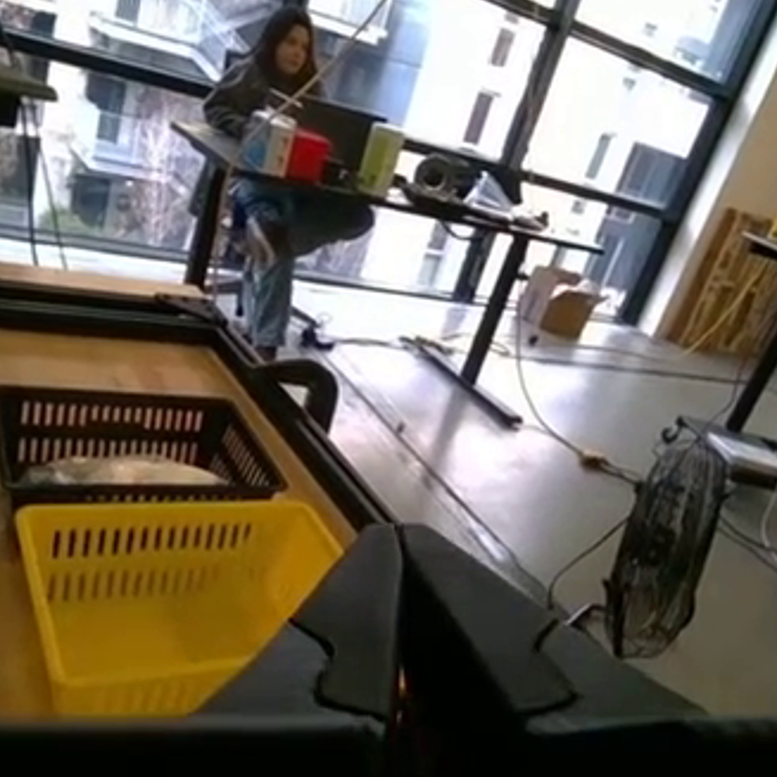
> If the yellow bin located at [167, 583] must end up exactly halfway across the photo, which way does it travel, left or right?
right
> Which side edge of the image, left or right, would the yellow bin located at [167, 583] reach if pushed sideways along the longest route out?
right
